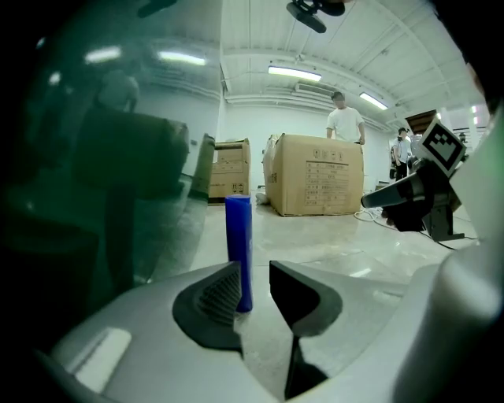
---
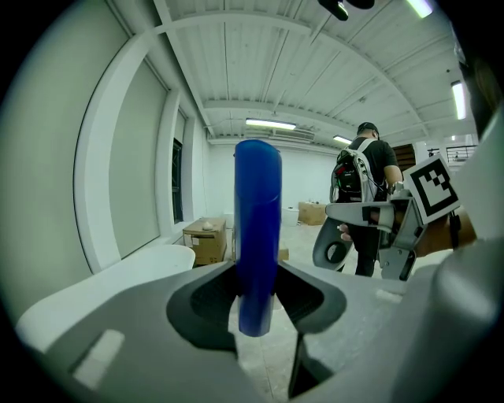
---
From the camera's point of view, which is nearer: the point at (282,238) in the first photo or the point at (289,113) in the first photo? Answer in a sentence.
In the depth comparison of the point at (282,238) in the first photo and the point at (289,113) in the first photo, the closer one is the point at (282,238) in the first photo.

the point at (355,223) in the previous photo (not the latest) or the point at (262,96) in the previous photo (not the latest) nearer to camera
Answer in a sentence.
Comparing the point at (355,223) in the previous photo (not the latest) and the point at (262,96) in the previous photo (not the latest), the smaller distance from the camera belongs to the point at (355,223) in the previous photo (not the latest).

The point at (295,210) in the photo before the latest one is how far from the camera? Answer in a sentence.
The distance from the camera to the point at (295,210) in the photo before the latest one is 24.5 inches.

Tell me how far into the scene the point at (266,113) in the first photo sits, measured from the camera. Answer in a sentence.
The distance between the lens and the point at (266,113) in the first photo is 114.7 inches.

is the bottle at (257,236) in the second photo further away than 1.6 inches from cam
Yes

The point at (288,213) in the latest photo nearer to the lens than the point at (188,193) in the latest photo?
No

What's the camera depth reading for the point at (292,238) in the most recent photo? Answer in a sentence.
The range from the camera to the point at (292,238) in the most recent photo is 92.9 inches.

